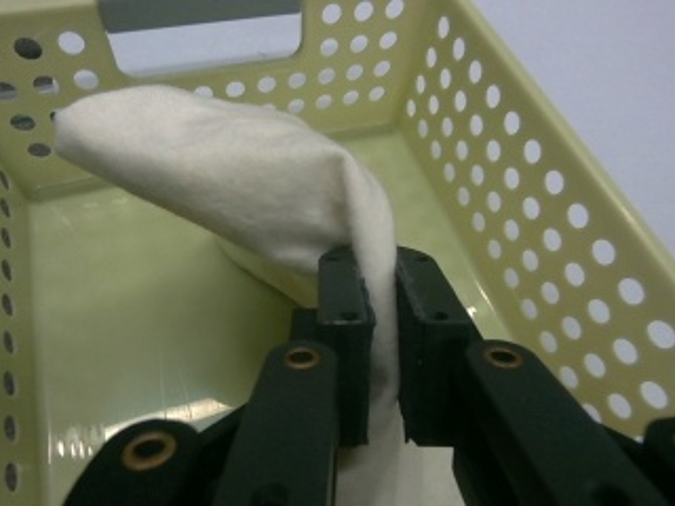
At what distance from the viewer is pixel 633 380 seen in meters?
0.151

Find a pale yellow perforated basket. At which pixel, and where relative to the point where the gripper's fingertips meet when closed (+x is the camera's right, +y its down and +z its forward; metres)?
(545, 211), offset (0.069, -0.023, 0.059)

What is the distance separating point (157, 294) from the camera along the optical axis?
7.70 inches

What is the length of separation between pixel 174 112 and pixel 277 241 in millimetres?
42

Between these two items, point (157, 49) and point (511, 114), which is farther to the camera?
point (157, 49)

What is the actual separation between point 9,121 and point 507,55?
0.200 metres

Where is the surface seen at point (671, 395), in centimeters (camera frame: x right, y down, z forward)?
(10.3, 4.4, 14.0)

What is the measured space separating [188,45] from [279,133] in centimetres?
20.7

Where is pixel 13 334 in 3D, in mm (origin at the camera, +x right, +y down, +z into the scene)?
(-118, 30, 164)

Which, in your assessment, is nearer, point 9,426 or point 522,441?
point 522,441

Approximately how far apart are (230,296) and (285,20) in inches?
8.01

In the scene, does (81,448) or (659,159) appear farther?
(659,159)

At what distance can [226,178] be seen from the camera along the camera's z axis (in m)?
0.109

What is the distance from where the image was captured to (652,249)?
13.7 cm

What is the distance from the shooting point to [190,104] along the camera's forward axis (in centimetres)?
12.0

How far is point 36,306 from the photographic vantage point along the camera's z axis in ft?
0.607

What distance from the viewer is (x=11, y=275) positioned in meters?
0.175

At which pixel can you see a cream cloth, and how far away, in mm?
(237,173), 109 mm

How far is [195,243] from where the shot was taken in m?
0.210
